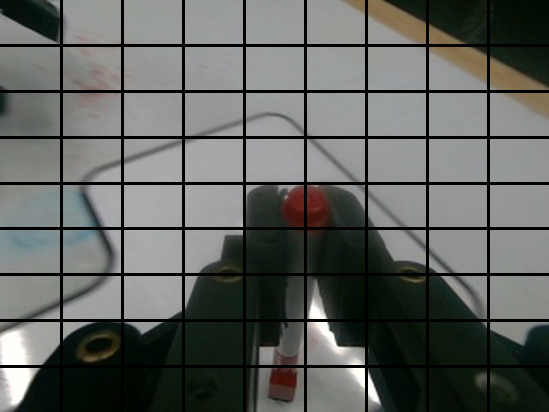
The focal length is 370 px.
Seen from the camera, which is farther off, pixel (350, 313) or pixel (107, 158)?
Pixel (107, 158).
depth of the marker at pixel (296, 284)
9.8 centimetres.
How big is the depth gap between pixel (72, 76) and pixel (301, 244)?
21.7 centimetres.
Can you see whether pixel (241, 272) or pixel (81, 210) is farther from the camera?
Pixel (81, 210).
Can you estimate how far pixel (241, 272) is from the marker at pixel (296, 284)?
2.9 centimetres.
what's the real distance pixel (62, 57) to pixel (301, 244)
33.5 centimetres.
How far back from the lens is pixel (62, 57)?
32.5 centimetres.
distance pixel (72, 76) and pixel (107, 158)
11.1 centimetres.
